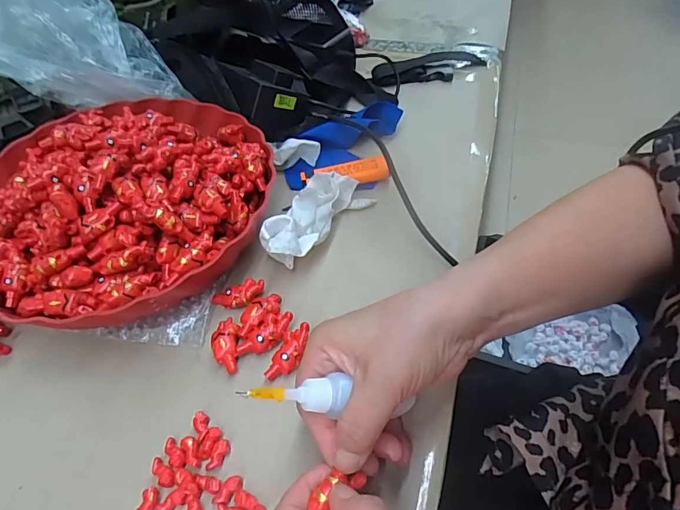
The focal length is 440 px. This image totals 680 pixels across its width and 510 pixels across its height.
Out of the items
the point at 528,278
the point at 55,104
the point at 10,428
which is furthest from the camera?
the point at 55,104

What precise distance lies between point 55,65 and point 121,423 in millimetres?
319

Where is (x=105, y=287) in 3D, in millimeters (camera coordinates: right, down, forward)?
(-156, 22, 293)

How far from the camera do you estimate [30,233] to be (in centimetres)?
31.6

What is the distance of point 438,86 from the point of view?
515 millimetres

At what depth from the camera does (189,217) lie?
1.051 feet

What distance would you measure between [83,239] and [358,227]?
0.682 feet

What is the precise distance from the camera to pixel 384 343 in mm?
220

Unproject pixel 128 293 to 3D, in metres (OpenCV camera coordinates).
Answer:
(-0.136, 0.025, 0.282)

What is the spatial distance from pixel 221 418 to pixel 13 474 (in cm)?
12.6

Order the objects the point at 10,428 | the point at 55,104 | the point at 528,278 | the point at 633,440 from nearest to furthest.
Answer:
the point at 633,440, the point at 528,278, the point at 10,428, the point at 55,104

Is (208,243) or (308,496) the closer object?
(308,496)

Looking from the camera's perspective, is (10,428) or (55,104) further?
(55,104)

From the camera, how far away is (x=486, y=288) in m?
0.24

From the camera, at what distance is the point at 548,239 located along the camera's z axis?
10.52 inches

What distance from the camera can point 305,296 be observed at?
33.6 cm

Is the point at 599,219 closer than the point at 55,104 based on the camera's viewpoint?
Yes

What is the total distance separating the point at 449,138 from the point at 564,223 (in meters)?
0.20

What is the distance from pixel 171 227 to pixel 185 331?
7.5cm

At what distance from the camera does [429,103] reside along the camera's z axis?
487mm

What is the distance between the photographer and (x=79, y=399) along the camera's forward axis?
0.29 meters

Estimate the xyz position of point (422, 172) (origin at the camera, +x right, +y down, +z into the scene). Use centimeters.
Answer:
(8.0, -8.0, 42.8)

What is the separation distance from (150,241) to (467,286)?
220 mm
